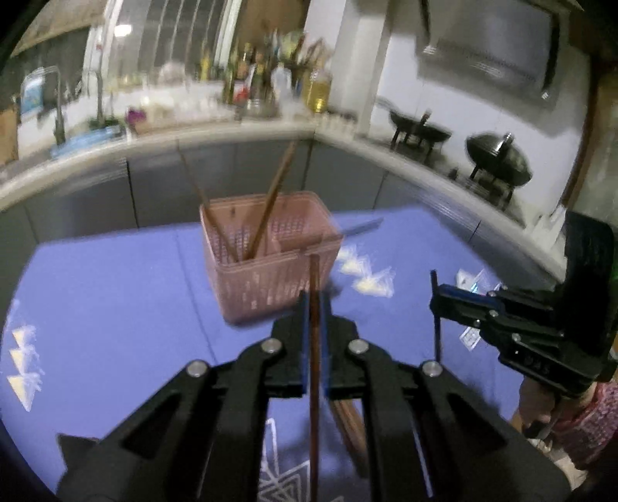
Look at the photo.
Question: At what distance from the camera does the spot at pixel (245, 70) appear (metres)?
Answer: It's roughly 1.015m from the lens.

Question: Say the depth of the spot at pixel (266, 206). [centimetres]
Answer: 28.5cm, roughly.

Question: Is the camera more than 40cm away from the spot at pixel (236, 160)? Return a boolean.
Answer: true

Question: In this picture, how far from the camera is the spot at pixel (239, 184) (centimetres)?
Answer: Maybe 83.8cm.

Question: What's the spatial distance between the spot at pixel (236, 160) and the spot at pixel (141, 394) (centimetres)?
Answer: I get 76.1cm.

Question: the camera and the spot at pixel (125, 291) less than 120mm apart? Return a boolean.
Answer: false

